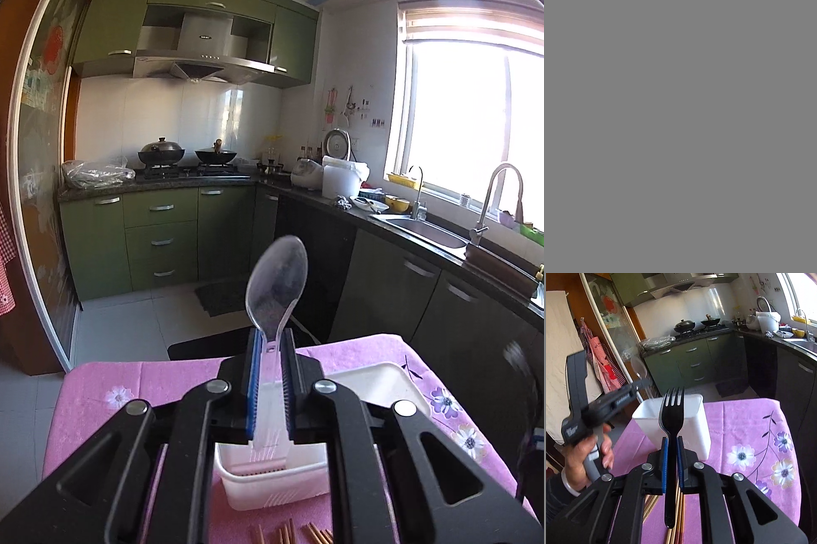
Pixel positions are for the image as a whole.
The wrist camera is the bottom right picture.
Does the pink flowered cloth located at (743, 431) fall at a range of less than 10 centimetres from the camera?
No

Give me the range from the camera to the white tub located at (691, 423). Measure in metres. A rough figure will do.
I'd say 0.21 metres.

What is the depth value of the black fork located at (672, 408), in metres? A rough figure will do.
0.14 metres.

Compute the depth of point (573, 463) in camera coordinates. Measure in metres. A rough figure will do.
Somewhere near 0.12 metres.

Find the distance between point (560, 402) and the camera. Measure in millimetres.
It's 636 millimetres away.

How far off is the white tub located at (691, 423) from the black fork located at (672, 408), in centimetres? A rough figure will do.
Around 7 centimetres.

